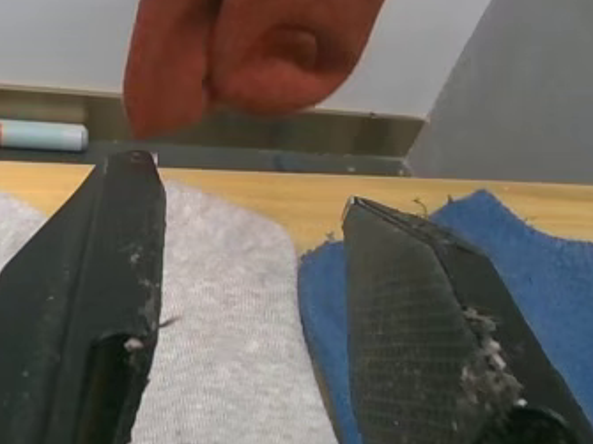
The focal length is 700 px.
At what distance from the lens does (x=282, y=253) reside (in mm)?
287

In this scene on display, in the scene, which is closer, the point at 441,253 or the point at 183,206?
the point at 441,253

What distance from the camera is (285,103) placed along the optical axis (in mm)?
307

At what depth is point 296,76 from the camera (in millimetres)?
301

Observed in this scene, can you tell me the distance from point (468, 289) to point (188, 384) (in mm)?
184

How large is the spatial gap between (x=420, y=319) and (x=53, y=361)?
4.0 cm

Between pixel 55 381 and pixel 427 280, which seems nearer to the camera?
pixel 55 381

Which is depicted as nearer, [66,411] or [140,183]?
[66,411]

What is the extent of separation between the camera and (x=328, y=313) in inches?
10.73

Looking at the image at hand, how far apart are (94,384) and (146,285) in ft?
0.036

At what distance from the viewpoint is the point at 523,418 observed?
0.214 feet

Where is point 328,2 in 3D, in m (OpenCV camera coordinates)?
(0.012, -0.087, 0.276)

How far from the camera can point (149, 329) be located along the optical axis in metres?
0.064

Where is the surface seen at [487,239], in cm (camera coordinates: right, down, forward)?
(8.5, 0.7, 33.3)

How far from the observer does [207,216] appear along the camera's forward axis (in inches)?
11.27

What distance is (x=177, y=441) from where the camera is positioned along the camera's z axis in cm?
22.6

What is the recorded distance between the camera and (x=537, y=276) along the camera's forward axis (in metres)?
0.324

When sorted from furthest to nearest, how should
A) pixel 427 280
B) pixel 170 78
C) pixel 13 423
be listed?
pixel 170 78 > pixel 427 280 > pixel 13 423

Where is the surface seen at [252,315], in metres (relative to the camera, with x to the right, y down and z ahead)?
(-0.018, 0.035, 0.269)

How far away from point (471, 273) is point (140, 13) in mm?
208

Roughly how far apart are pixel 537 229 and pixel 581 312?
2.18 inches

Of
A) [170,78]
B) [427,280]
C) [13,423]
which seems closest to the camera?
[13,423]
